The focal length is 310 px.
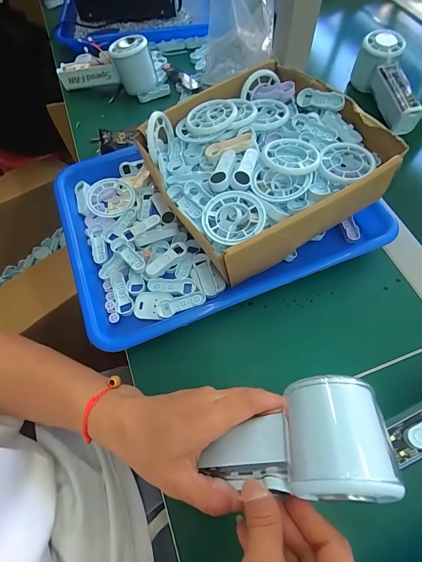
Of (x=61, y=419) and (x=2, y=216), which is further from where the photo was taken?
(x=2, y=216)

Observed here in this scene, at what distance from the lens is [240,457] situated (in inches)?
8.21

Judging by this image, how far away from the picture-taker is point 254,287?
0.991ft

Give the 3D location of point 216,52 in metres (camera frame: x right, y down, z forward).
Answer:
(0.007, -0.309, 0.421)

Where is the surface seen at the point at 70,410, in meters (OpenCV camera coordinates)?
(-0.118, 0.109, 0.262)

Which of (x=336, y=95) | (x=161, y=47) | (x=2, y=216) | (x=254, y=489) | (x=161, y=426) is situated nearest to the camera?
(x=254, y=489)

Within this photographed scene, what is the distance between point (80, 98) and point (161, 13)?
23.0 centimetres

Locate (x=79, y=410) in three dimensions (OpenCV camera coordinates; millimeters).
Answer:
(-109, 107, 259)

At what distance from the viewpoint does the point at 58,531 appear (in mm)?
254

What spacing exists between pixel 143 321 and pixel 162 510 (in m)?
0.187

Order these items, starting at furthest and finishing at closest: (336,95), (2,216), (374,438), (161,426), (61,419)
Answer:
(2,216)
(336,95)
(61,419)
(161,426)
(374,438)

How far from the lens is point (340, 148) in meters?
0.318

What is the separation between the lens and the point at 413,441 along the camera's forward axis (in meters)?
0.223

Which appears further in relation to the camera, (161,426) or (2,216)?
(2,216)

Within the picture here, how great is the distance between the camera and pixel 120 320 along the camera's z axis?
1.045 feet

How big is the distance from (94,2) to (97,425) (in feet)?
2.253

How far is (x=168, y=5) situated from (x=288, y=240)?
540 millimetres

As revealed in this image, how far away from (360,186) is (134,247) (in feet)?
0.760

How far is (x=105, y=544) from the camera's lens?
269 millimetres

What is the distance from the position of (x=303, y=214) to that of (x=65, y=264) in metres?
0.532

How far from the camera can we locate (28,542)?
21.4cm

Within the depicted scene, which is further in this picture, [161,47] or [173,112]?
[161,47]

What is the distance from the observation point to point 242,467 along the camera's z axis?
0.678 ft
